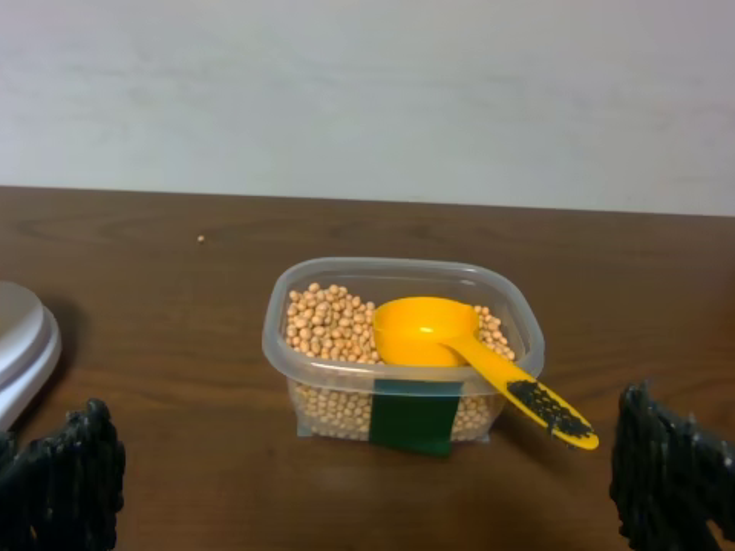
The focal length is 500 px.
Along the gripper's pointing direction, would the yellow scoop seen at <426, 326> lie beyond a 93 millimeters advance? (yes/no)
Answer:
Yes
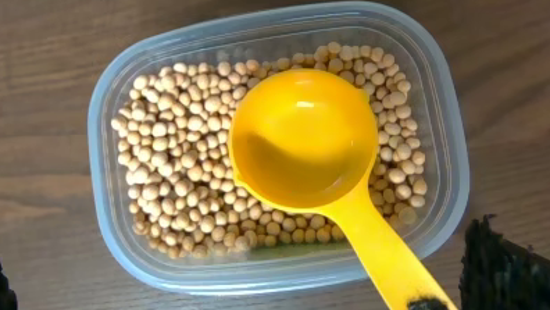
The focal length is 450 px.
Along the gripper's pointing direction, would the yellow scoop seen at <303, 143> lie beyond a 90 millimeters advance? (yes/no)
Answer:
Yes
